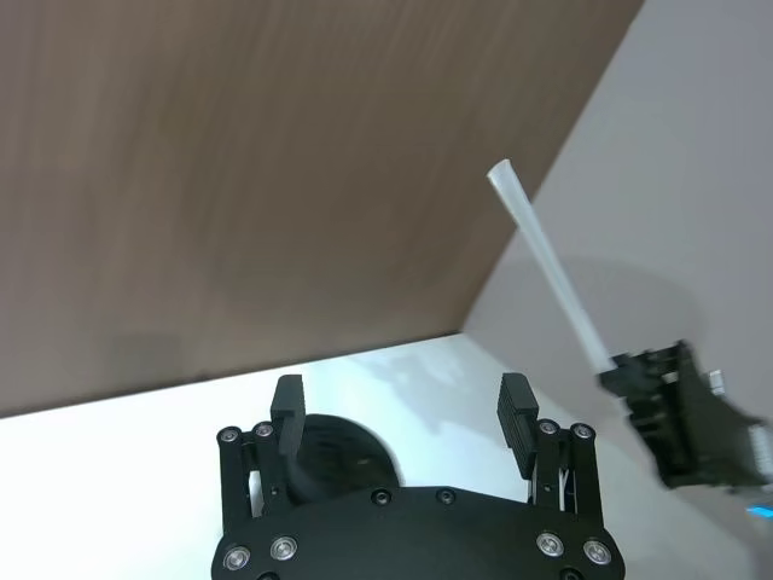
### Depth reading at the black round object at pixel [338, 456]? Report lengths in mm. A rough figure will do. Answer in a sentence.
I'd estimate 280 mm.

